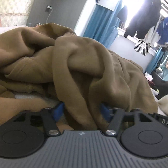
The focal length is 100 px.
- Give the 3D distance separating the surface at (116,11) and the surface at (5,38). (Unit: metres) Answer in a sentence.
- The actual distance between the surface at (116,11) and the surface at (5,38) is close to 2.13 metres.
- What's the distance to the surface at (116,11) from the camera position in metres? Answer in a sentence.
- In this image, the depth of the surface at (116,11) is roughly 1.51 metres.
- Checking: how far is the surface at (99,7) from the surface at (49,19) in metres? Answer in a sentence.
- The distance of the surface at (99,7) from the surface at (49,19) is about 1.21 metres.
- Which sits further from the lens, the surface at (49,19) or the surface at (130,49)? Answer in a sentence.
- Comparing how far the surface at (130,49) and the surface at (49,19) are from the camera, the farther is the surface at (130,49).
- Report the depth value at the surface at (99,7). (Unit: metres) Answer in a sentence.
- The camera sees the surface at (99,7) at a depth of 1.57 metres.
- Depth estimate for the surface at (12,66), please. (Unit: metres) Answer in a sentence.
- The image puts the surface at (12,66) at a depth of 0.17 metres.
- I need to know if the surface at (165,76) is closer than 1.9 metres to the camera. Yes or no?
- Yes
